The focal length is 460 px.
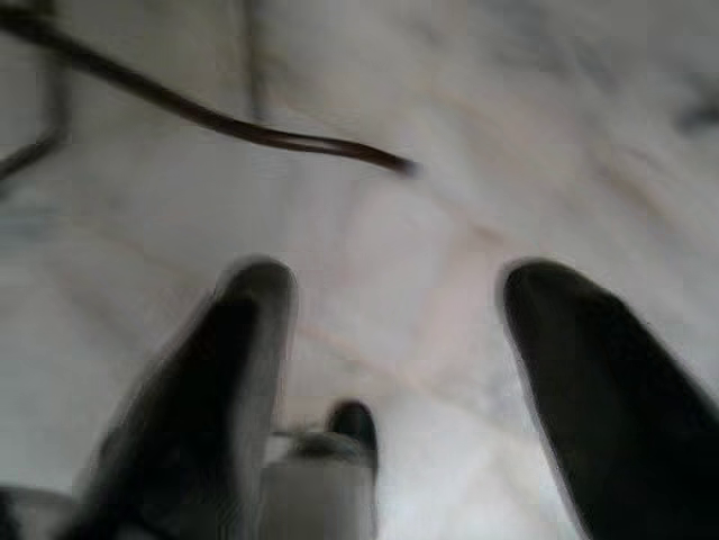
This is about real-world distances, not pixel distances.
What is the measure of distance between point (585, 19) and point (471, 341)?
2.090 ft

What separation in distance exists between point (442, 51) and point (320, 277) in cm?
47.1

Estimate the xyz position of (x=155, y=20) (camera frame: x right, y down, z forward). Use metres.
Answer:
(-0.368, -0.447, 0.816)

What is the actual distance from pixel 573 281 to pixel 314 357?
570 millimetres

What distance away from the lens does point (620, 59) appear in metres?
0.812

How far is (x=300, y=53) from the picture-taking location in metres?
0.799

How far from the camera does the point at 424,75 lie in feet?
2.589

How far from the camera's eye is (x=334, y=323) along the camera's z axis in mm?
636

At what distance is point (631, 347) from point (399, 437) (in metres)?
0.590

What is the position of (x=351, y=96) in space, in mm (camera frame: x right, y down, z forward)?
(-15, -293, 774)

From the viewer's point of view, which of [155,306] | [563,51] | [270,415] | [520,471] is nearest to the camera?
[270,415]

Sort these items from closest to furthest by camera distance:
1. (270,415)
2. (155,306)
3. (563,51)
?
(270,415), (155,306), (563,51)

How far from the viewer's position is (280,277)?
9.2 centimetres

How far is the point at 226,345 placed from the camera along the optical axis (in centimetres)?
6.6

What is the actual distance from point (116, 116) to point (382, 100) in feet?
1.545

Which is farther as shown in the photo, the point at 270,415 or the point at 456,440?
the point at 456,440

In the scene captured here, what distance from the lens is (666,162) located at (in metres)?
0.770

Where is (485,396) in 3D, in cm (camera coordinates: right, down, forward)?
(17.1, 17.3, 61.9)

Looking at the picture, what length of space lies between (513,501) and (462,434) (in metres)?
0.106

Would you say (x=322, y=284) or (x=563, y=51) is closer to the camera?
(x=322, y=284)

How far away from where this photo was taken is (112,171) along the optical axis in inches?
31.32

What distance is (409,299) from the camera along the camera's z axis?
2.098ft
